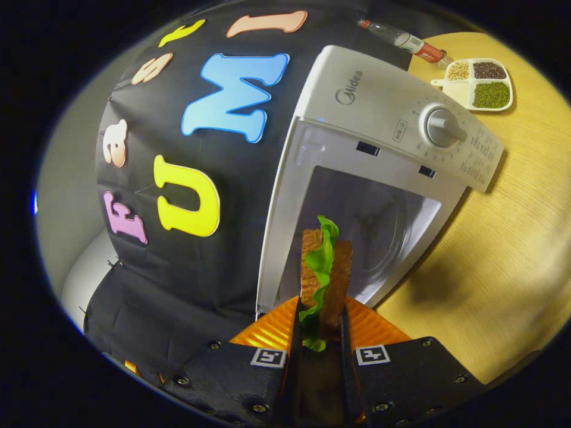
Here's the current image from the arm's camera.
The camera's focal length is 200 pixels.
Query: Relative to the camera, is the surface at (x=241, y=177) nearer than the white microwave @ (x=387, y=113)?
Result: no
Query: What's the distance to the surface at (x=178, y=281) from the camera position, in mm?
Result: 766mm
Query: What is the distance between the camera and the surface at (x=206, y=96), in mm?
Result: 455mm
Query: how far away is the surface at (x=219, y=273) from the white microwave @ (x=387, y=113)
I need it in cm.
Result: 79.9cm
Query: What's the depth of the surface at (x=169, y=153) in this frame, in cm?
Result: 53.7cm
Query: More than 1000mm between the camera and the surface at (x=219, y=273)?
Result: no
